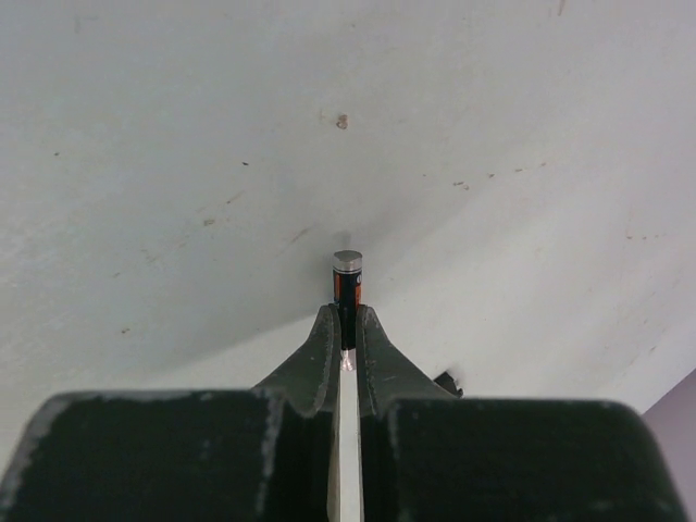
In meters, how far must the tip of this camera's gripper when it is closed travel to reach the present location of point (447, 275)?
0.056

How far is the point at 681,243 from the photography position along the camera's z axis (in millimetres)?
297

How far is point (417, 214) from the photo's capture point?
156 millimetres

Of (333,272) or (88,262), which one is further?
(333,272)

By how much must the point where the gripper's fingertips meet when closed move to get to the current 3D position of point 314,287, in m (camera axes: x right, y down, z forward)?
(-0.012, -0.009, 0.001)

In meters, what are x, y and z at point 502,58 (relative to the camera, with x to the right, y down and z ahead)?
(0.049, -0.068, 0.139)

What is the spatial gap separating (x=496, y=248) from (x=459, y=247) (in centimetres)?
2.4

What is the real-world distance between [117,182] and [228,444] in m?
0.092

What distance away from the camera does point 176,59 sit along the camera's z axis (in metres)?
0.096

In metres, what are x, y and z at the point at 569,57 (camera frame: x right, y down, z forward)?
(0.079, -0.075, 0.153)

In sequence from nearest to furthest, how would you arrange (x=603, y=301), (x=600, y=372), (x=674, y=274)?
(x=603, y=301) → (x=674, y=274) → (x=600, y=372)

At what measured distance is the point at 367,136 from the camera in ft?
0.425

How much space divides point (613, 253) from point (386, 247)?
172 millimetres

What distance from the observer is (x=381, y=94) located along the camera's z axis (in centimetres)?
12.5

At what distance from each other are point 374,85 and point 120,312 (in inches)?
3.85

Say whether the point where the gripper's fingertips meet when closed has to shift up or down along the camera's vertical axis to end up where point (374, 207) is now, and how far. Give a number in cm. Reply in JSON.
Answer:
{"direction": "up", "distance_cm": 3.6}

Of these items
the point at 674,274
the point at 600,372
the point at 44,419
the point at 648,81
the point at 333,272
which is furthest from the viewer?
the point at 600,372

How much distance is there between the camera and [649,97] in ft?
0.624

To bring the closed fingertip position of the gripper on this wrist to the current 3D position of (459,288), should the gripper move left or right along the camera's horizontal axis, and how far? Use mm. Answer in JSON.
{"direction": "right", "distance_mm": 49}

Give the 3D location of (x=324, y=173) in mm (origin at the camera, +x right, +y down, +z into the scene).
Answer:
(-9, -27, 129)

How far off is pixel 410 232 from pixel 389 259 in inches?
0.50

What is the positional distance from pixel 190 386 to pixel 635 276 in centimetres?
28.9

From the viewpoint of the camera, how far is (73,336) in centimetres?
11.8

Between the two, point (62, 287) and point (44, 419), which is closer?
point (44, 419)

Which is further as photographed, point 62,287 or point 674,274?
point 674,274

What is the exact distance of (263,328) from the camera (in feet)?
0.490

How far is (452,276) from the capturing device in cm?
18.6
